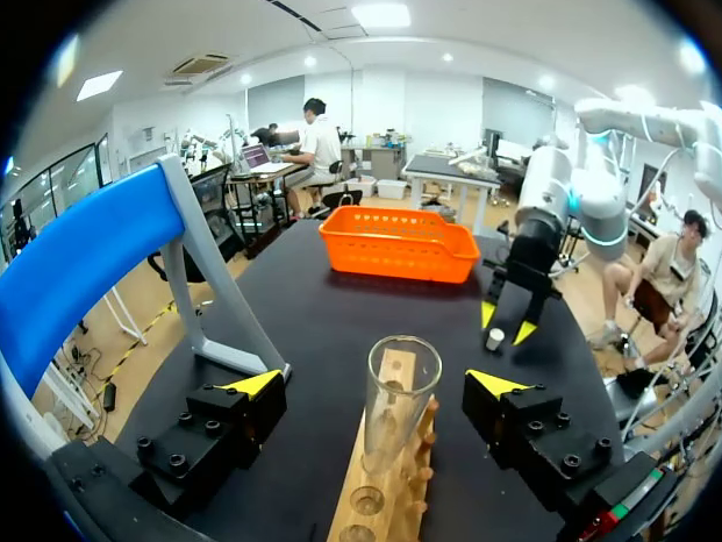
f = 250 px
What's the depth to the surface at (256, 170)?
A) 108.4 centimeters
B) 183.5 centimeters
B

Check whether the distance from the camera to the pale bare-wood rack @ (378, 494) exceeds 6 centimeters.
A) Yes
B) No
A

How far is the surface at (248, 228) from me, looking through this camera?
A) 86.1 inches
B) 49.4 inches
A

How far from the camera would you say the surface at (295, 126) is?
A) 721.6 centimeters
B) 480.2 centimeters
B

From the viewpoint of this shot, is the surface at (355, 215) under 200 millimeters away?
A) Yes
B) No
B

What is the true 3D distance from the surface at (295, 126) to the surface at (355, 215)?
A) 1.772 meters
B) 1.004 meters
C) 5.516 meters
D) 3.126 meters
C

